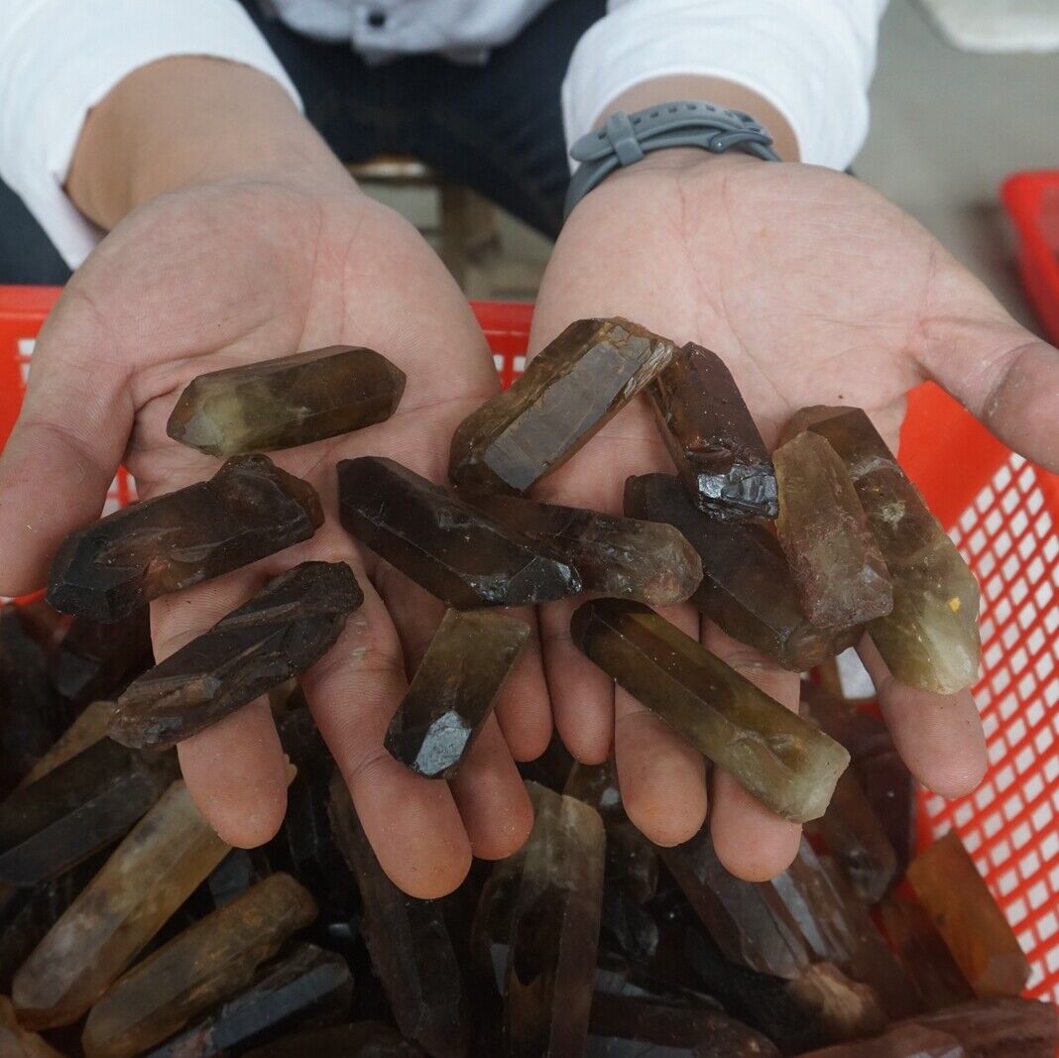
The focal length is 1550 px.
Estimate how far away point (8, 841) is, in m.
0.377
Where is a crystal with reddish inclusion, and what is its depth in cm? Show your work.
Location: (909, 559)
Edges: (844, 409), (961, 688)
Size in pixels = √((961 − 844)² + (688 − 409)²) = 303 px
Physical size ≈ 7.0 cm
Depth = focal length × physical size ÷ size in pixels = 1550 × 7.0 ÷ 303 = 35.8 cm
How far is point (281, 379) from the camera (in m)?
0.372
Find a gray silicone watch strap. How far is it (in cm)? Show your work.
Location: (659, 136)
Edges: (571, 157), (756, 121)
Size in pixels = √((756 − 571)² + (157 − 121)²) = 188 px
Physical size ≈ 5.5 cm
Depth = focal length × physical size ÷ size in pixels = 1550 × 5.5 ÷ 188 = 45.3 cm
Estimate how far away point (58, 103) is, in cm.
46.5
